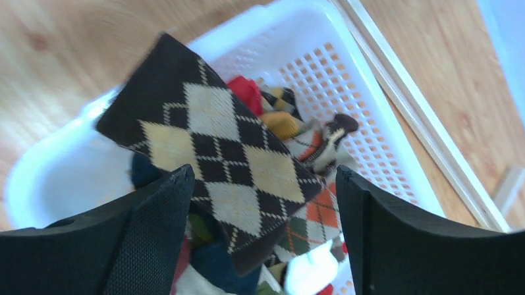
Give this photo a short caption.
Gripper over a basket of clothes
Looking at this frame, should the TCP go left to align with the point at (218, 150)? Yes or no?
Yes
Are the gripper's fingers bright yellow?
No, the gripper's fingers are black.
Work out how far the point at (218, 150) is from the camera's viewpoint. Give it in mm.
193 millimetres
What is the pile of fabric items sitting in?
a white plastic basket
